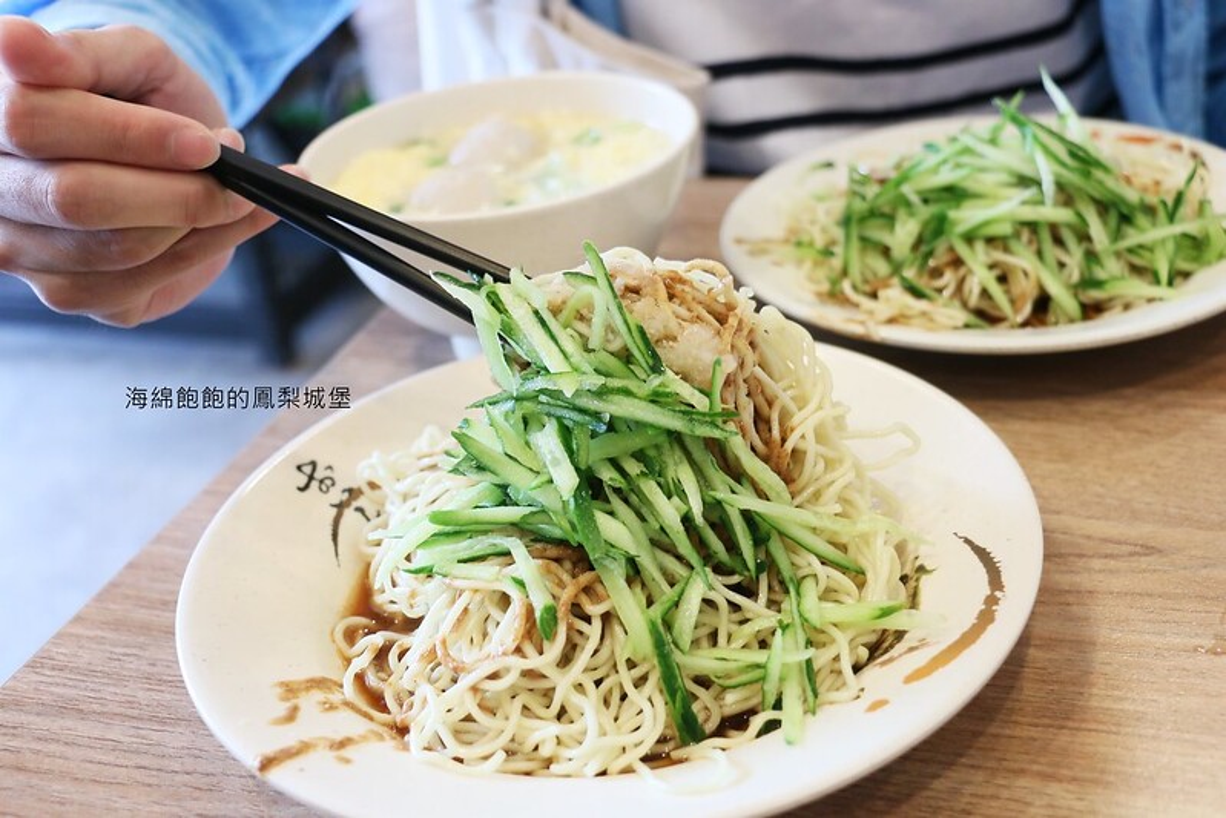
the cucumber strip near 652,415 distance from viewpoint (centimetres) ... 47.9
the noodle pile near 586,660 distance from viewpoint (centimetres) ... 48.0
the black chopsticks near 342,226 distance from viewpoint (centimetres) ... 54.6
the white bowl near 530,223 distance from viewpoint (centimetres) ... 60.4
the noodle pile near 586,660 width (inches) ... 6.0
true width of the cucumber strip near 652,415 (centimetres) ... 0.6
